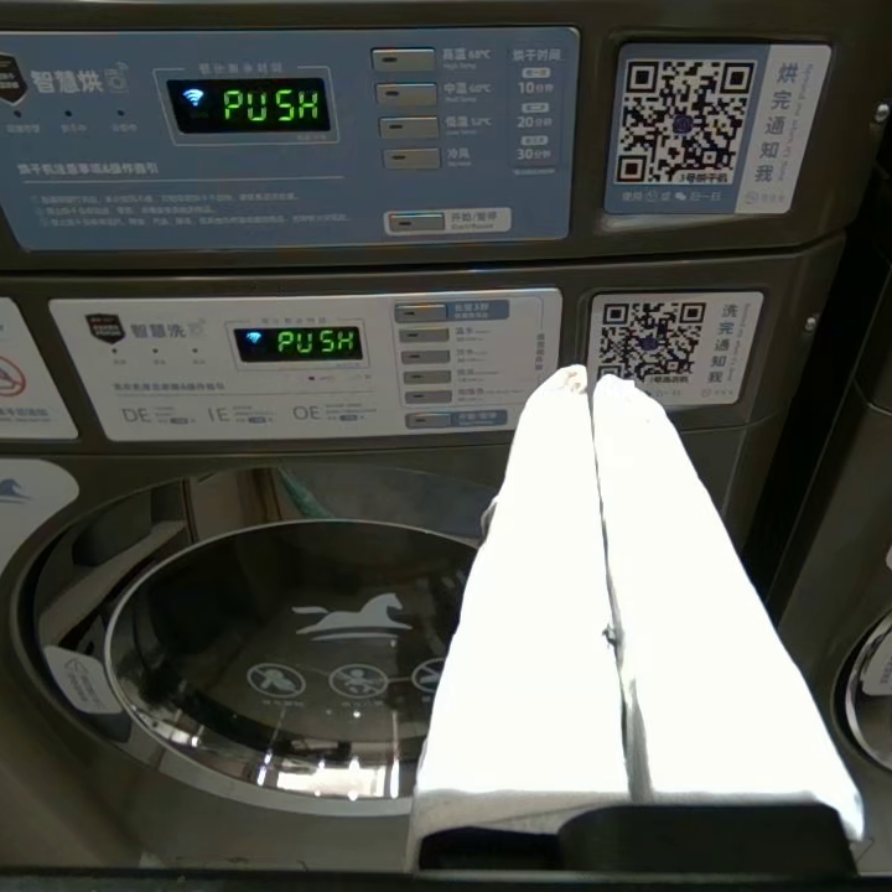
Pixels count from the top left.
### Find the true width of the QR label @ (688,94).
roughly 63mm

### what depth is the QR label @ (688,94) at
It's roughly 392mm from the lens.

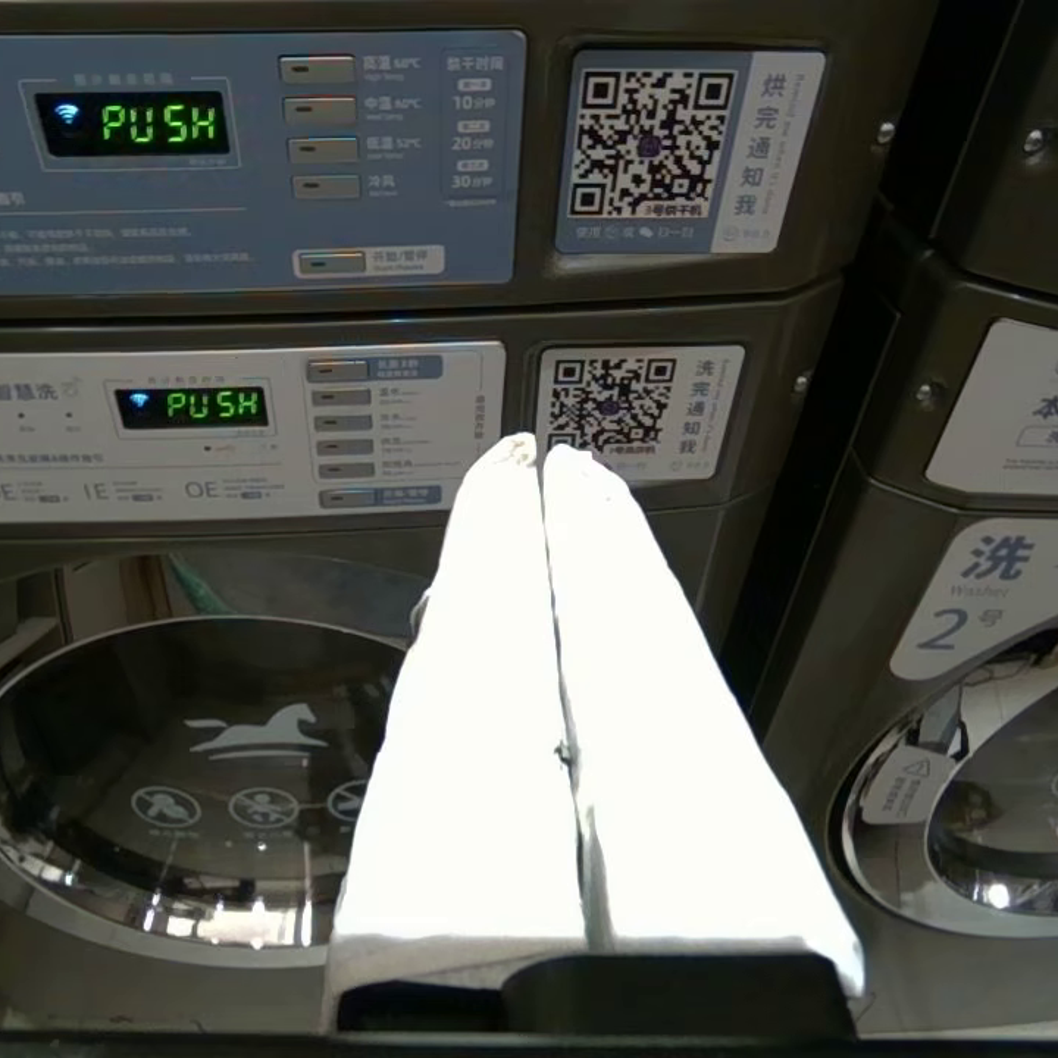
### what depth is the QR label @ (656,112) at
It's roughly 390mm from the lens.

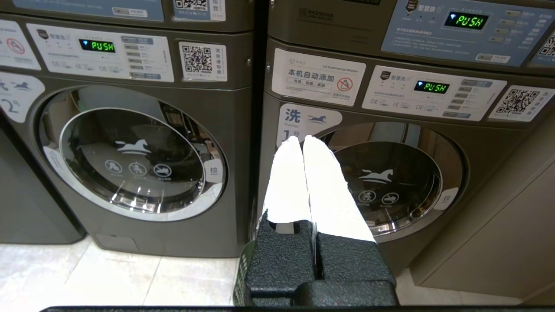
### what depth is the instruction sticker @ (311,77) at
It's roughly 624mm from the lens.

